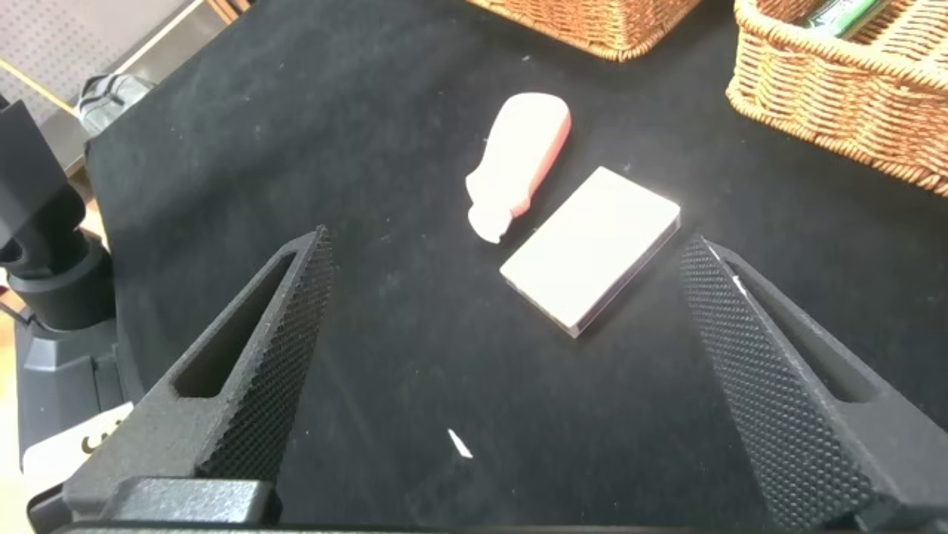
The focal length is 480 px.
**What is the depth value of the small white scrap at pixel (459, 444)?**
27.8 centimetres.

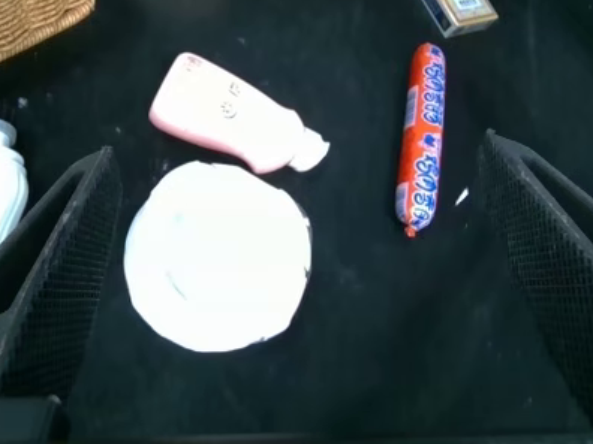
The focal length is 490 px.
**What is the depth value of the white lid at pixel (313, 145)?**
32.0 centimetres.

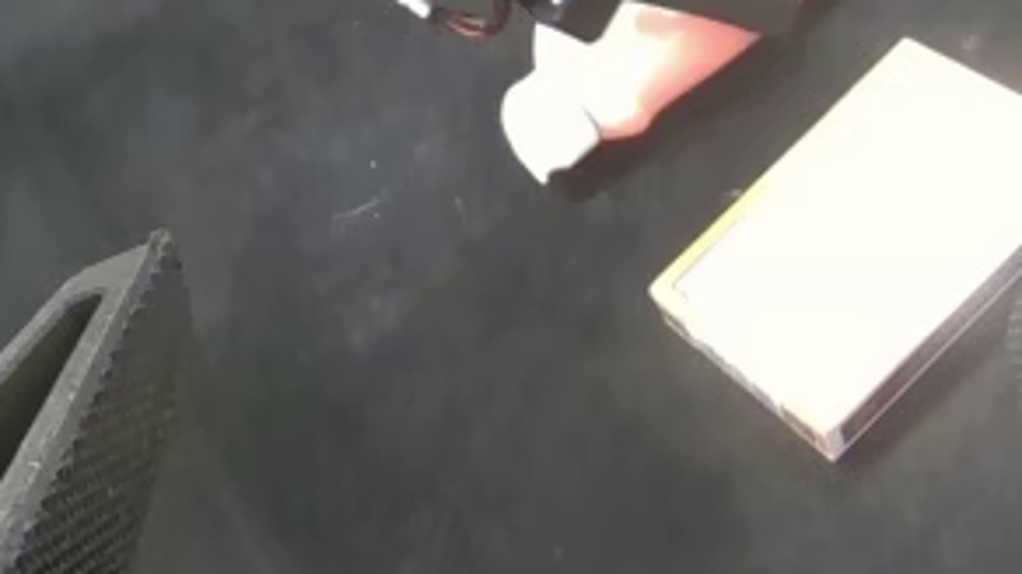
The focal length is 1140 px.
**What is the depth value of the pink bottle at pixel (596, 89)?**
32.1 centimetres.

